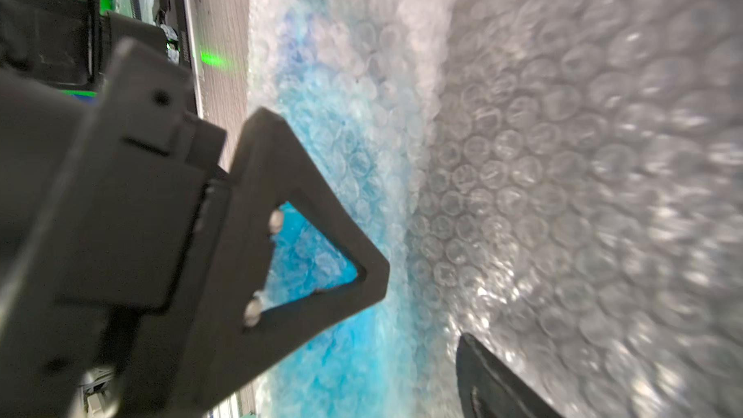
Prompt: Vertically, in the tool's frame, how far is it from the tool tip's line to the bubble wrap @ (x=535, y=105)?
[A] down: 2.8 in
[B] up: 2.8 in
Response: B

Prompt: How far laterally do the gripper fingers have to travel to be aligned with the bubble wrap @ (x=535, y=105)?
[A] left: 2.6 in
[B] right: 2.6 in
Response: B

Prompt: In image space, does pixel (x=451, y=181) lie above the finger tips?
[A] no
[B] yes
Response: B

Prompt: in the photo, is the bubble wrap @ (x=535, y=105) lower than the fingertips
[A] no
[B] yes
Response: A

